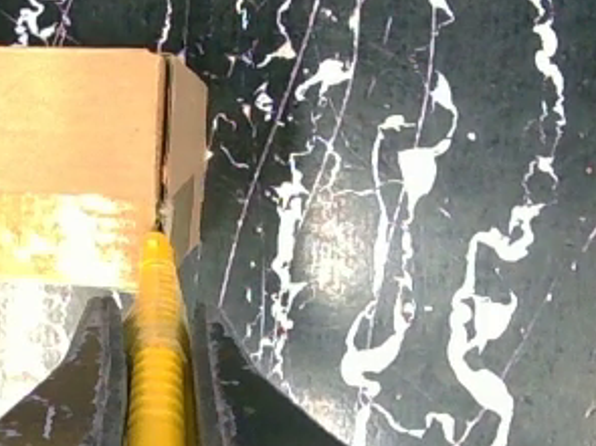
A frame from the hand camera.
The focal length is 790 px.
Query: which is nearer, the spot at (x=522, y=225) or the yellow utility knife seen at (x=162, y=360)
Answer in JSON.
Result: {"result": "yellow utility knife seen at (x=162, y=360)"}
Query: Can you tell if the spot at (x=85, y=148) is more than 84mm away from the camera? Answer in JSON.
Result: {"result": true}
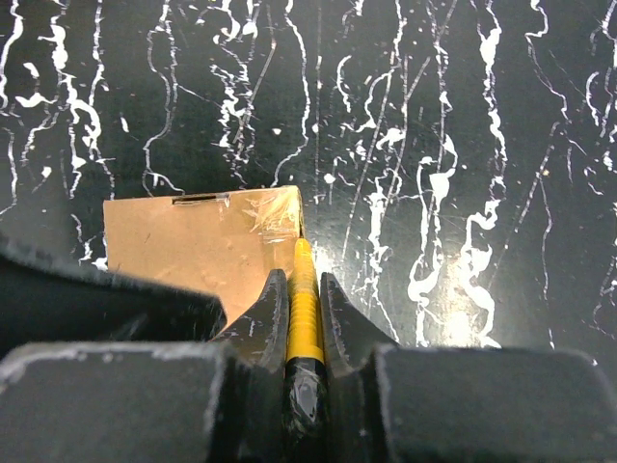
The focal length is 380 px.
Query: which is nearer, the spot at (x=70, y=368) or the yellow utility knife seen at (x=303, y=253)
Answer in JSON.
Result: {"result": "spot at (x=70, y=368)"}
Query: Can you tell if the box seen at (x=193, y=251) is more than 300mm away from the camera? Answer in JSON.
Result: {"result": false}
